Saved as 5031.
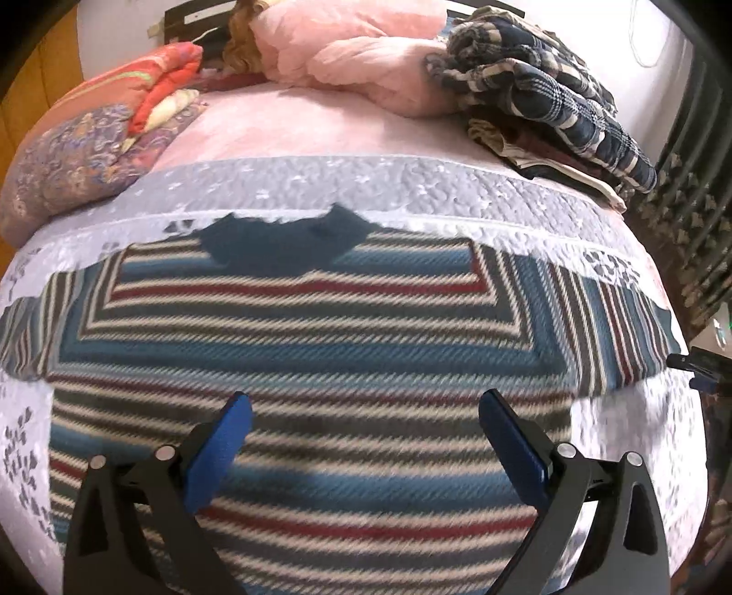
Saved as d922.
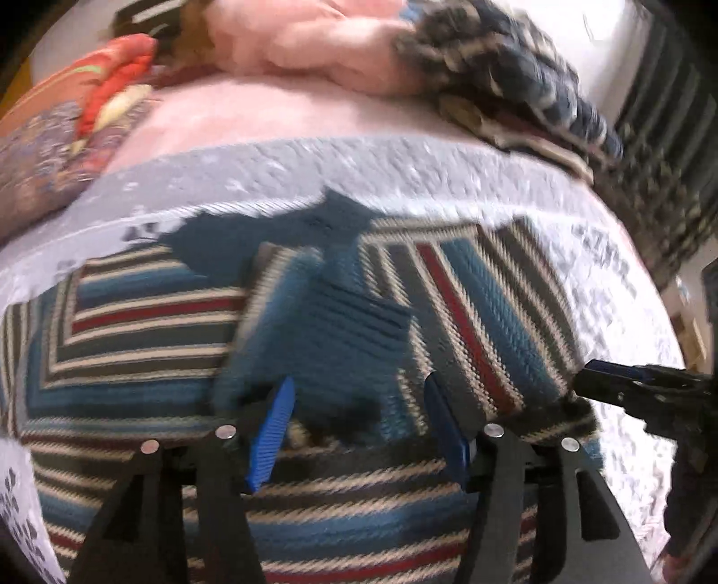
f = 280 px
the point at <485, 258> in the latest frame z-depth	22.4cm
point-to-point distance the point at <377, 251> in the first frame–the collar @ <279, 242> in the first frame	10.1cm
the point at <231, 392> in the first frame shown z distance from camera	19.4cm
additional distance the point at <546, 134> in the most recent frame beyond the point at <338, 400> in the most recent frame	23.6cm
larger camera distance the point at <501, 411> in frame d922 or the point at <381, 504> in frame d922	the point at <501, 411> in frame d922
